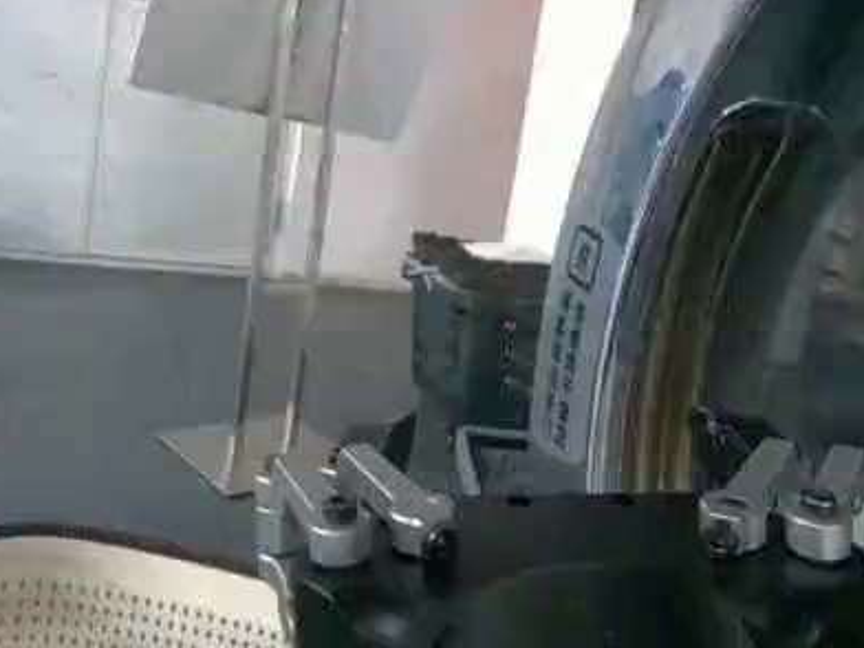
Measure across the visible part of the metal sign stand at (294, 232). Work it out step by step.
True size ≈ 88.4 cm
Edges: (227, 494), (352, 9)
Size in the image = √((352 − 227)² + (494 − 9)²) = 501 px
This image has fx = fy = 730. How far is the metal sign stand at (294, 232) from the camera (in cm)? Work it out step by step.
Depth = focal length × true size ÷ size in the image = 730 × 88.4 ÷ 501 = 128.8 cm
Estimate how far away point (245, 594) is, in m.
0.618
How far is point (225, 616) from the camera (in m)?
0.618
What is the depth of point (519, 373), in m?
1.554
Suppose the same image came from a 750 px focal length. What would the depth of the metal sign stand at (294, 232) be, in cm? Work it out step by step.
Depth = focal length × true size ÷ size in the image = 750 × 88.4 ÷ 501 = 132.3 cm
